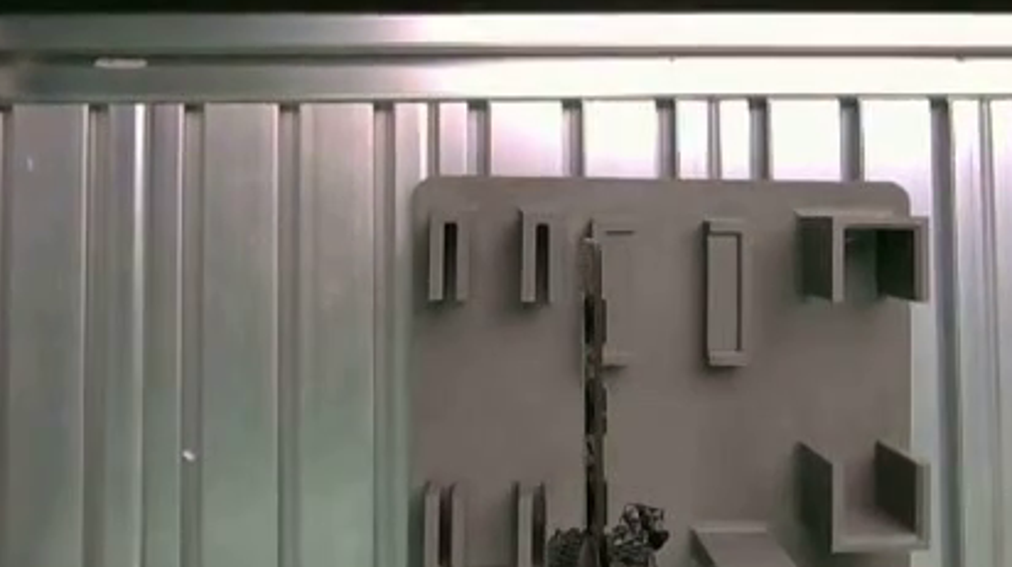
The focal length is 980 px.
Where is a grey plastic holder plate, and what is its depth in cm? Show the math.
Position in the image: (755, 293)
Endpoints: (413, 419), (907, 419)
Apparent size = 907 - 413 = 494 px
True size: about 20.5 cm
Depth = focal length * true size / apparent size = 980 * 20.5 / 494 = 40.7 cm
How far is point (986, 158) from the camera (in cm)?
42.0
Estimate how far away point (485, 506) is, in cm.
39.7
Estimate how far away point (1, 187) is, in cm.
40.4
